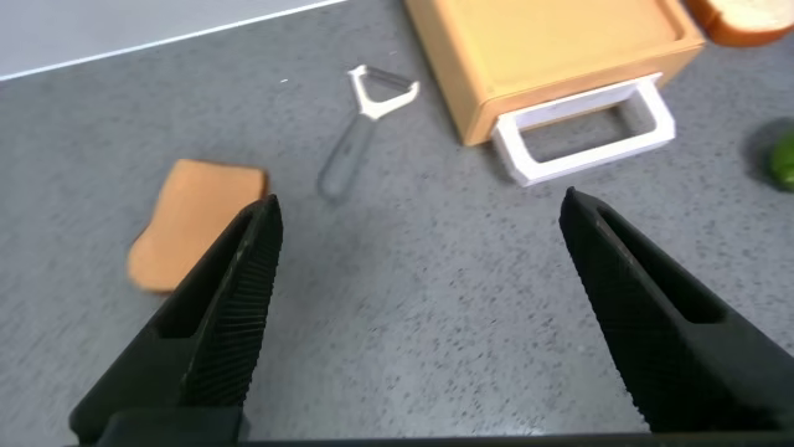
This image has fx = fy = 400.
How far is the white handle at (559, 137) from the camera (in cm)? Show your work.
Physical span: about 15.0 cm
Edges: (500, 154), (666, 107)
Span in the image = sqrt((666 - 500)^2 + (154 - 107)^2) = 173 px
Depth = focal length * physical span / span in the image = 400 * 15.0 / 173 = 34.7 cm
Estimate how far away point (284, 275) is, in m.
0.334
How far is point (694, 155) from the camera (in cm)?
37.5
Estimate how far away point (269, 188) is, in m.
0.358
